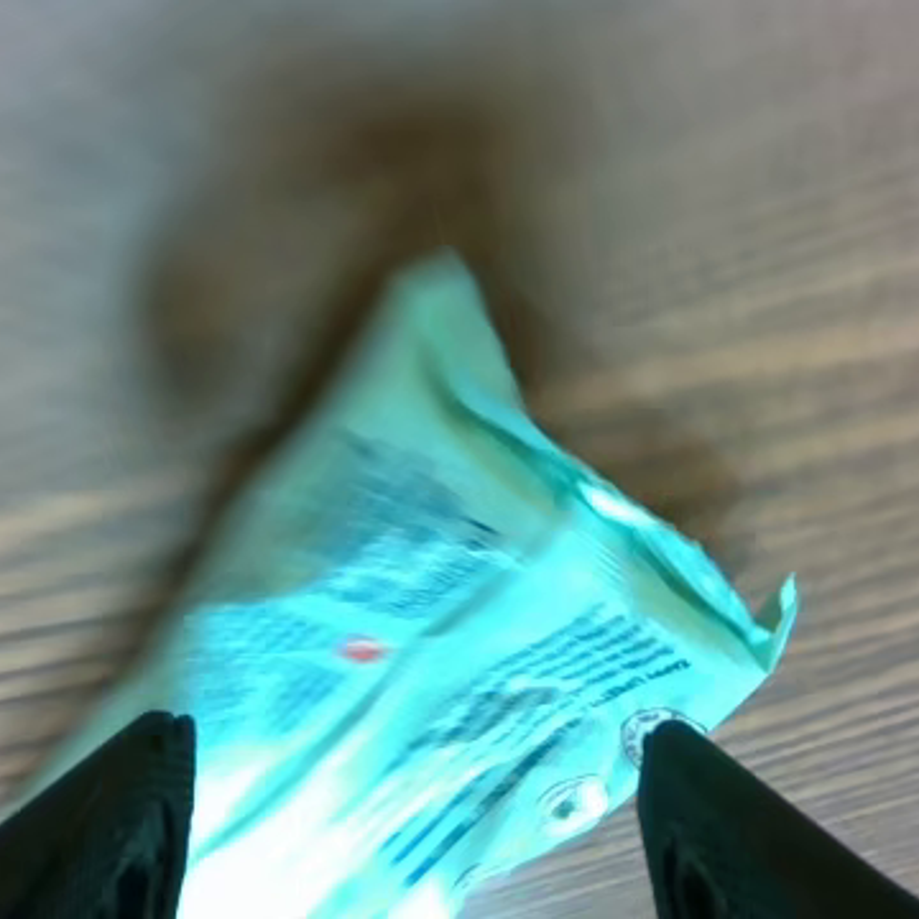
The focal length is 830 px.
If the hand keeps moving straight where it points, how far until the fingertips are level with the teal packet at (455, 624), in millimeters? 28
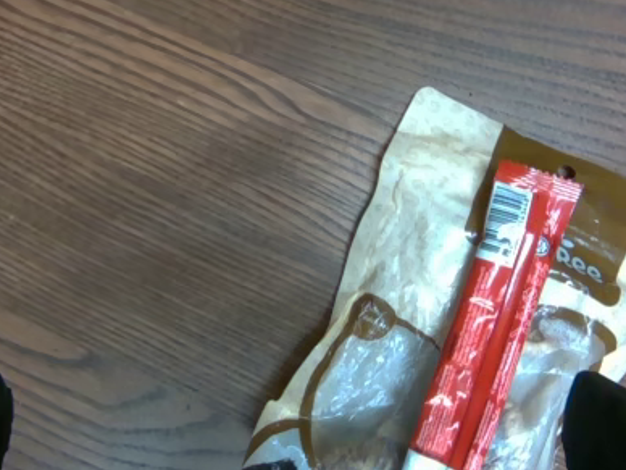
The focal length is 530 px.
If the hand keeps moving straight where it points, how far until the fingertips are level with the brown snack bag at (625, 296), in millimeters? 116
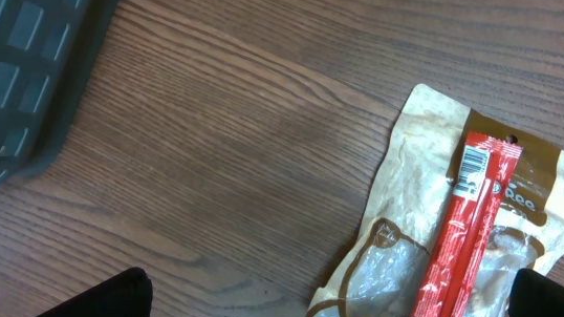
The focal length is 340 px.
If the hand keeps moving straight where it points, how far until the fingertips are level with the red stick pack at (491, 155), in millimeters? 125
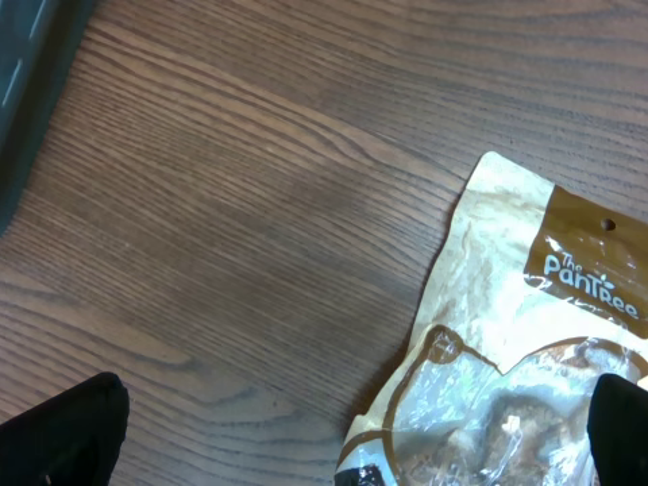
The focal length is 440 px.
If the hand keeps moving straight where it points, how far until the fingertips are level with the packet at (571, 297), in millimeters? 114
